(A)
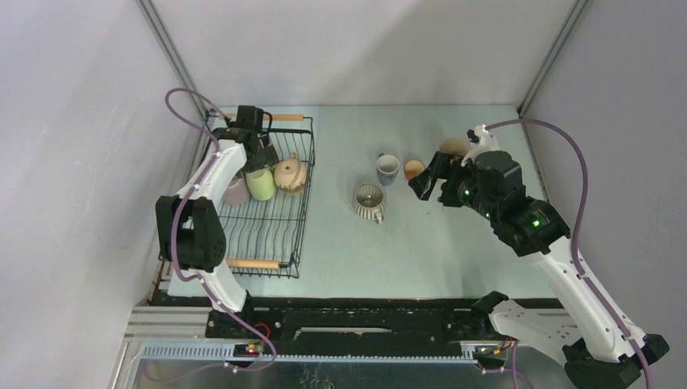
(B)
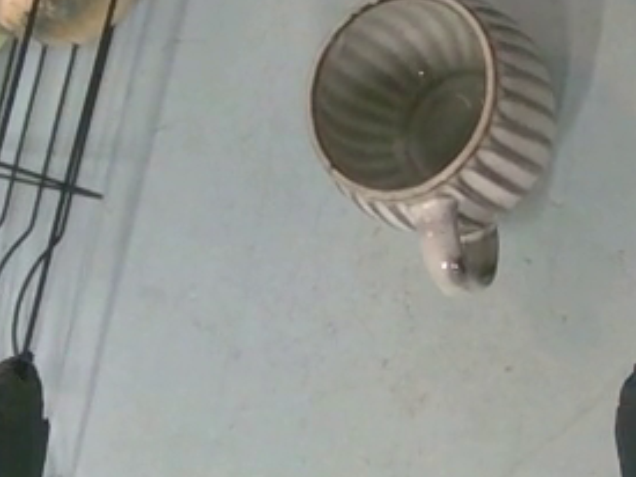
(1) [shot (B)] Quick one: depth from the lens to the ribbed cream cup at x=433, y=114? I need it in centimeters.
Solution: 47.1 cm
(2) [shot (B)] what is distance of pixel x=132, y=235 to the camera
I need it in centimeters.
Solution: 55.6 cm
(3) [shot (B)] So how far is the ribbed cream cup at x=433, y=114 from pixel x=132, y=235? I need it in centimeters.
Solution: 18.7 cm
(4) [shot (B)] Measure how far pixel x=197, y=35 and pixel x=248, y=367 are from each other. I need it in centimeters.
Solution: 18.6 cm
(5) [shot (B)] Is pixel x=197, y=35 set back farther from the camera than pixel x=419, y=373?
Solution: Yep
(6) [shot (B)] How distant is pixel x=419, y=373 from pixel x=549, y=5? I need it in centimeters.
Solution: 17.8 cm
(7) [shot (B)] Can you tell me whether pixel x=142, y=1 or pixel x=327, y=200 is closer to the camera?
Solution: Pixel x=327, y=200
